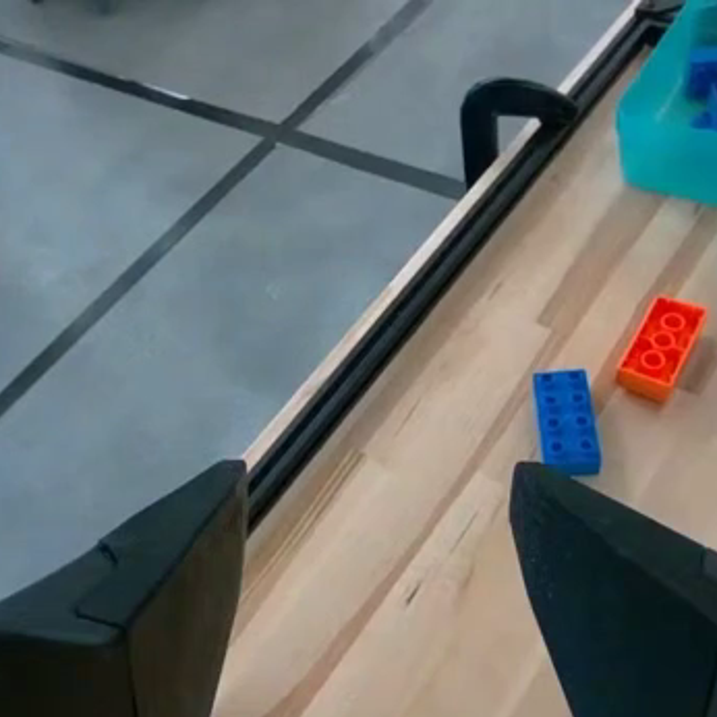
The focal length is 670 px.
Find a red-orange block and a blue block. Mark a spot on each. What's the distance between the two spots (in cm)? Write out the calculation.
Red-orange block: at (672, 322), depth: about 41.3 cm
Blue block: at (566, 421), depth: about 39.4 cm
Difference across the image: about 9.4 cm
Depth difference = 41.3 - 39.4 = 1.9 cm
Distance = sqrt(difference across the image^2 + depth difference^2) = sqrt(9.4^2 + 1.9^2) = 9.6 cm
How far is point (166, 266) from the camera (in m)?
1.988
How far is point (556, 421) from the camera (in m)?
0.394
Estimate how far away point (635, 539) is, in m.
0.077
